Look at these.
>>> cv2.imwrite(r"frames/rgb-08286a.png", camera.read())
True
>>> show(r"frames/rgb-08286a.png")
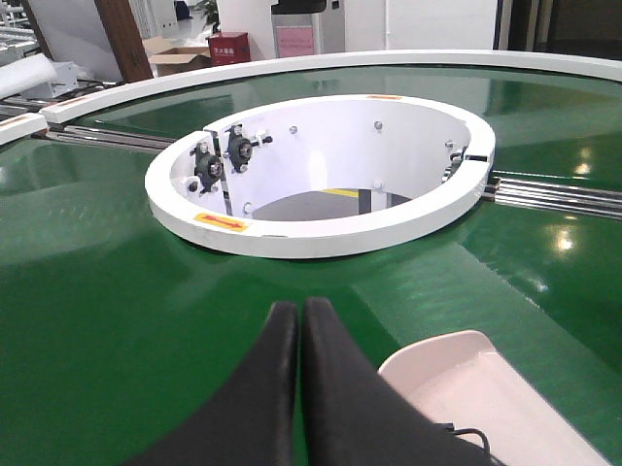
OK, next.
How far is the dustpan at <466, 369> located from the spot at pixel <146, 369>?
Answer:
Around 300 millimetres.
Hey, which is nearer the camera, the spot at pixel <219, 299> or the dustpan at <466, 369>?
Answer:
The dustpan at <466, 369> is closer.
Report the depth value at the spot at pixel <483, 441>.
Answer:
Its depth is about 361 millimetres.
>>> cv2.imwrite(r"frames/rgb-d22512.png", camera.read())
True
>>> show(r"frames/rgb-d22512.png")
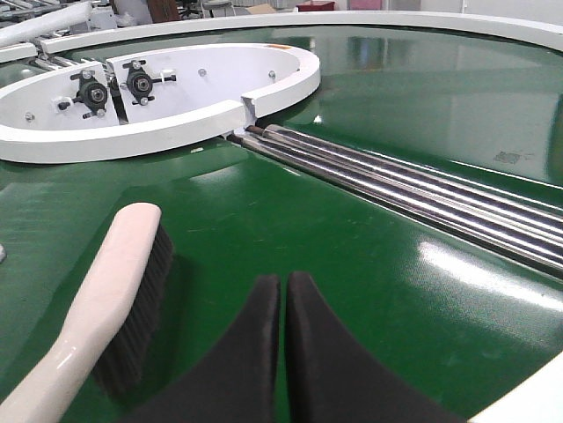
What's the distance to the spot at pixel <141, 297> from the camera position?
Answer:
Roughly 310 millimetres from the viewpoint.
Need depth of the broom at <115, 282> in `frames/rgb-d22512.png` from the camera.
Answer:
Close to 279 millimetres.
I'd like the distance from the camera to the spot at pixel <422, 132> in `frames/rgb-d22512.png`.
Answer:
601 millimetres or so.
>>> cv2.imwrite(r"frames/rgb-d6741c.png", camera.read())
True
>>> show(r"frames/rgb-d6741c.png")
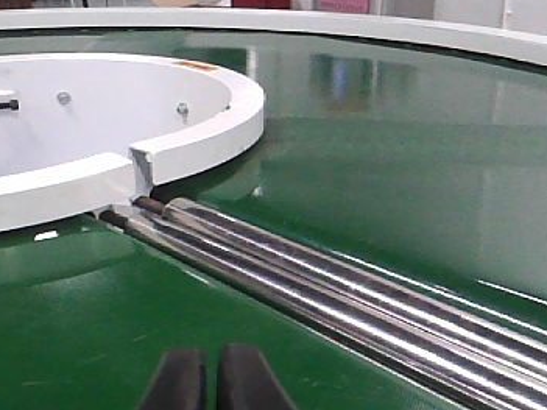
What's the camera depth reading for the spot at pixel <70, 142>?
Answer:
1142 millimetres.
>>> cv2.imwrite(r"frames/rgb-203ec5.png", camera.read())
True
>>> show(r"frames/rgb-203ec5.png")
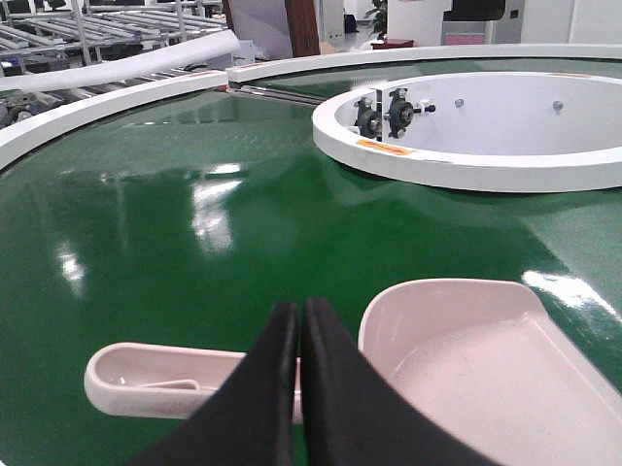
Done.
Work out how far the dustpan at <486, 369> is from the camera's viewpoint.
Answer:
Maybe 316 millimetres.
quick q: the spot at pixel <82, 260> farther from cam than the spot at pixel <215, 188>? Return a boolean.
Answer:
false
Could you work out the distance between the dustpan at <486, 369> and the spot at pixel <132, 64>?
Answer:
~1692 millimetres
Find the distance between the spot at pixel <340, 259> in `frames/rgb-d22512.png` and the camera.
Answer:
366 millimetres from the camera.
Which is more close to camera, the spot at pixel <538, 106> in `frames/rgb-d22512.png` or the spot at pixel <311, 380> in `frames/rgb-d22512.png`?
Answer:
The spot at pixel <311, 380> in `frames/rgb-d22512.png` is in front.
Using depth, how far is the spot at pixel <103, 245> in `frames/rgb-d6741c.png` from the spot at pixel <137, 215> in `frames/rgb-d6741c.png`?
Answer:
It comes to 72 millimetres.
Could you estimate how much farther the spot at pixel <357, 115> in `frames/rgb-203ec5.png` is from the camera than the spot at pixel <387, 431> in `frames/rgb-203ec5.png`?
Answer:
by 889 millimetres
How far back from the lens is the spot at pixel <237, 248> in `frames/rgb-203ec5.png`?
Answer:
Estimated at 495 millimetres.
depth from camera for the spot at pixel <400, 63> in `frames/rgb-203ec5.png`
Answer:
That's 1582 millimetres.
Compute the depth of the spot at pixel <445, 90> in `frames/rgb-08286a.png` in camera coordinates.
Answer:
Maybe 1260 millimetres.
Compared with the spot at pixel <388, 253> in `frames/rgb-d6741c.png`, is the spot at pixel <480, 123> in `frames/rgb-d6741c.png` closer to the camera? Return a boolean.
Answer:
false
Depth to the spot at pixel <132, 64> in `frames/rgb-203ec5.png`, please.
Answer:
That's 1718 millimetres.
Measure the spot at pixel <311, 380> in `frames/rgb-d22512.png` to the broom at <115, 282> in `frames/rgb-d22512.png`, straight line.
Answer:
Close to 236 millimetres.
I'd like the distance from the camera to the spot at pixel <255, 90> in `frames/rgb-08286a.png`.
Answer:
Somewhere near 1446 millimetres.
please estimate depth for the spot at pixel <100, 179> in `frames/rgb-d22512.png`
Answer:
Around 549 millimetres.
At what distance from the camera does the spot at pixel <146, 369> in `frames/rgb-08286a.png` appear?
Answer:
It's 469 millimetres away.
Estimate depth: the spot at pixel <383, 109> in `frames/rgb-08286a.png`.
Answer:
Roughly 1084 millimetres.
